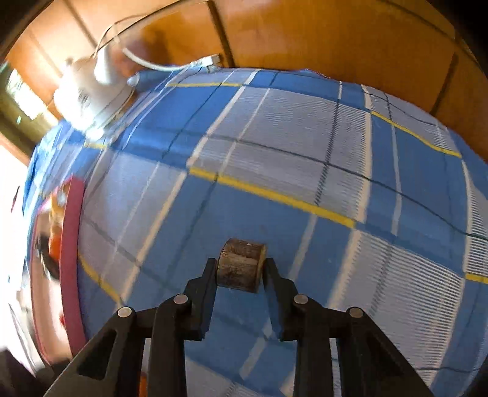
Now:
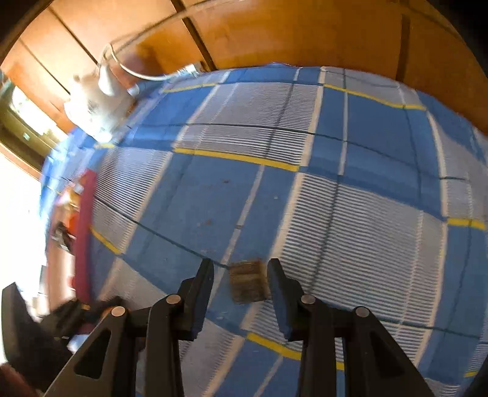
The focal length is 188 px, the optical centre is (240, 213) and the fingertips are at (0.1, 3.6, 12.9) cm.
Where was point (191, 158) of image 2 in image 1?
[213, 186]
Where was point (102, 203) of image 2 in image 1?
[93, 226]
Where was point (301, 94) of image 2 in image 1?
[349, 120]
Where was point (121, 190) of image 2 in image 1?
[117, 213]
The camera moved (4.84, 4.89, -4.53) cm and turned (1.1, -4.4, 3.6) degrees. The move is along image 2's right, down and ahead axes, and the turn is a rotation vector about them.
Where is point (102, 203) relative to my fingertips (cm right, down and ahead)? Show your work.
Match in image 1: (93, 226)
Lens distortion: too large to triangulate
Depth by eye ≈ 24.8 cm
Right of the camera ≈ -22.5 cm
Down from the camera ≈ -1.6 cm
From the fingertips = (right, down, depth) − fingertips = (-22.5, -1.6, 24.8) − (0.1, 3.6, 12.9) = (-22.6, -5.2, 11.9) cm
Would the fingertips close on that exact spot? no
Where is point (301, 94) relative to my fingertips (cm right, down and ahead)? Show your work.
Match in image 1: (349, 120)
Lens distortion: too large to triangulate
Depth by eye ≈ 20.8 cm
Right of the camera ≈ 8.4 cm
Down from the camera ≈ -16.0 cm
From the fingertips = (right, down, depth) − fingertips = (8.4, -16.0, 20.8) − (0.1, 3.6, 12.9) = (8.3, -19.6, 7.9) cm
Would the fingertips close on that exact spot? no
